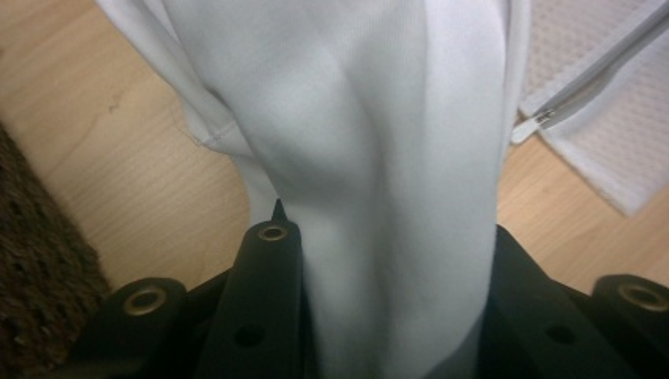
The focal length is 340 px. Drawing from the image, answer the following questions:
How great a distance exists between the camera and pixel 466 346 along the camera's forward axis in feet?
0.209

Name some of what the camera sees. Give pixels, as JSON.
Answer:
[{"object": "cloth", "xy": [379, 158]}]

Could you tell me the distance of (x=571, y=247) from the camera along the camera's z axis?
20.8 centimetres

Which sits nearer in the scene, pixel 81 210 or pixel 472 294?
pixel 472 294

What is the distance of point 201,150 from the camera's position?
19.5 centimetres

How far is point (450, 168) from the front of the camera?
0.063 meters

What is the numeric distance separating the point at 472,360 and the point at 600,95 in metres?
0.229

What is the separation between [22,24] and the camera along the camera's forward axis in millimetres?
195

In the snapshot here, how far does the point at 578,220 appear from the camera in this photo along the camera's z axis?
0.691 ft

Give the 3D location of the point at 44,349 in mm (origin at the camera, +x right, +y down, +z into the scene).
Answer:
(-103, 57, 121)

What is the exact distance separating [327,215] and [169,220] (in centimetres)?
13.6

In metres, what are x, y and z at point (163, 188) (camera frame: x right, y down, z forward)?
(-0.095, -0.001, 0.190)

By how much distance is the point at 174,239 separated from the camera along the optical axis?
7.35 inches

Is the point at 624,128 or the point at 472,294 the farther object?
the point at 624,128

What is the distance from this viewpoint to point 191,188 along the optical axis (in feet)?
0.627

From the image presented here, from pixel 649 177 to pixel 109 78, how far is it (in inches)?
13.20

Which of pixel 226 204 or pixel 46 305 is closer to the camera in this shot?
pixel 46 305
